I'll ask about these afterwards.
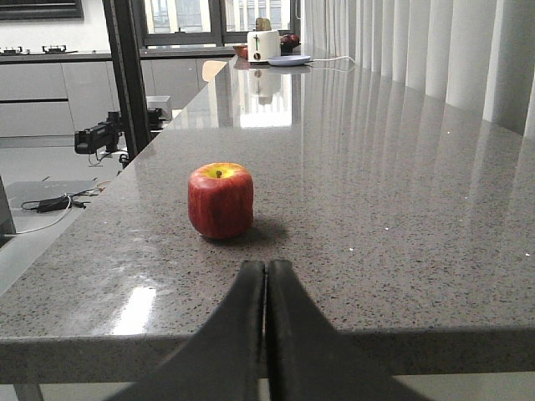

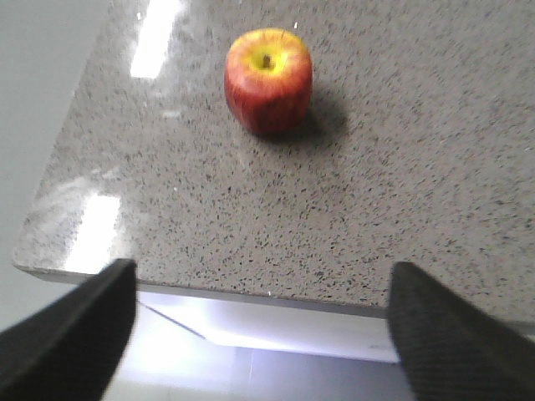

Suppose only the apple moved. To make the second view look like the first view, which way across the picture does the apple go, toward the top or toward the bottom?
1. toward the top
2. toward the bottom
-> 2
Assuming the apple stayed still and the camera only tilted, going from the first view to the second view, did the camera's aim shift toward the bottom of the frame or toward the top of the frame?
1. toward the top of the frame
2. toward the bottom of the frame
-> 2
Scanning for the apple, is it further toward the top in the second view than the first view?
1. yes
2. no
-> 1
